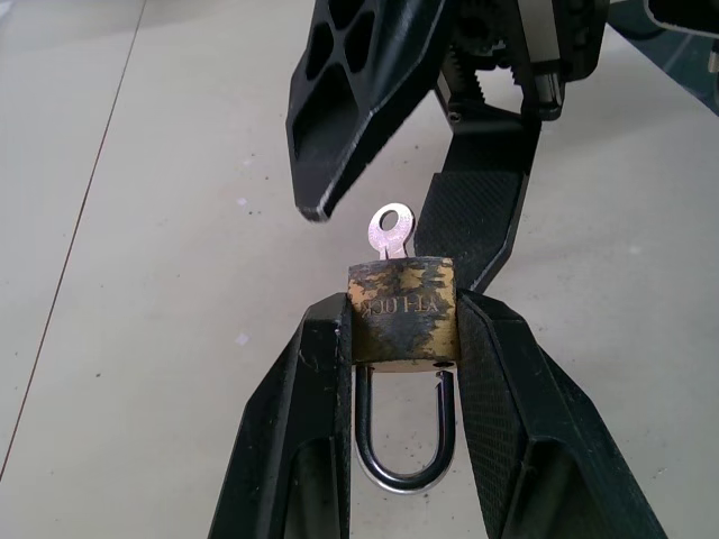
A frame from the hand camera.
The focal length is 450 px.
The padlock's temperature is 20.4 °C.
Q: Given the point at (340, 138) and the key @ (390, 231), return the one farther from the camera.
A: The key @ (390, 231)
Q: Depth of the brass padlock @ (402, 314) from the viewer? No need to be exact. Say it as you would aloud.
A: Ninety-one millimetres
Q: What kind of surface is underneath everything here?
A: A pale, flat surface with a thin dark seam
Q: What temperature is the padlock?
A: 20.4 °C
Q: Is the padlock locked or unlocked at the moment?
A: The padlock is unlocked, with one end of its shackle out of the body.
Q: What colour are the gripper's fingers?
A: Black
